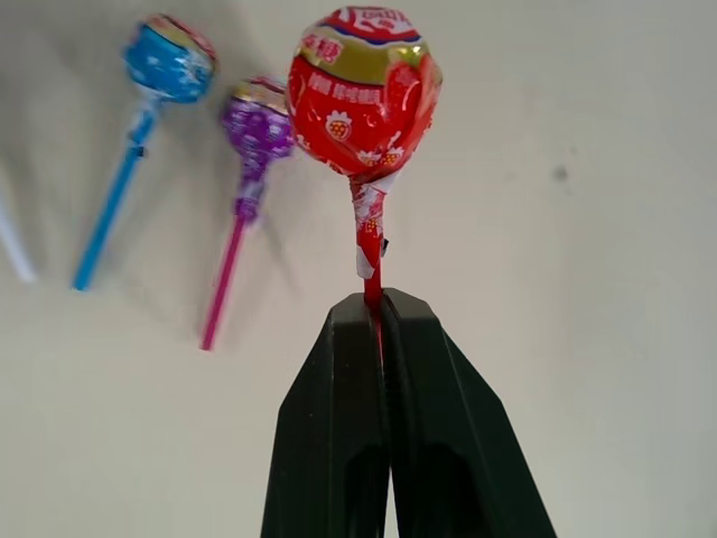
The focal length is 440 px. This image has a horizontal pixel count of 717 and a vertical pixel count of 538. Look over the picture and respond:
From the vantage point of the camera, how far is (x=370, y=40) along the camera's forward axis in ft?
0.275

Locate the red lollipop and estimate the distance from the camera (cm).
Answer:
(365,95), 8.3 cm

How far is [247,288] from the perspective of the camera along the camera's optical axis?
17.8cm

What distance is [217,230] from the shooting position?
176mm

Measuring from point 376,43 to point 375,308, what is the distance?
0.169 feet

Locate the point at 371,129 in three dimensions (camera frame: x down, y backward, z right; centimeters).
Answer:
(-2.6, -8.5, 0.4)

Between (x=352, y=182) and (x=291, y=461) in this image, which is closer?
(x=291, y=461)

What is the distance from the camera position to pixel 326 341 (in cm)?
7.6

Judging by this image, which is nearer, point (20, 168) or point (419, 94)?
point (419, 94)

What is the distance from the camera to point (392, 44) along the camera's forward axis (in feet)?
0.274

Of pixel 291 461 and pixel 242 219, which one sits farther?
pixel 242 219

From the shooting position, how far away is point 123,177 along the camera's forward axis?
0.154m

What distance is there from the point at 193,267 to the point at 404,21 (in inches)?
4.87

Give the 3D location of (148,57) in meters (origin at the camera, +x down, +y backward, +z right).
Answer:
(-0.068, -0.144, -0.066)

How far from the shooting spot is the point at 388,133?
8.6 cm

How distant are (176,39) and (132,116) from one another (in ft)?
0.121

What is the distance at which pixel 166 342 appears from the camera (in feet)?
0.560
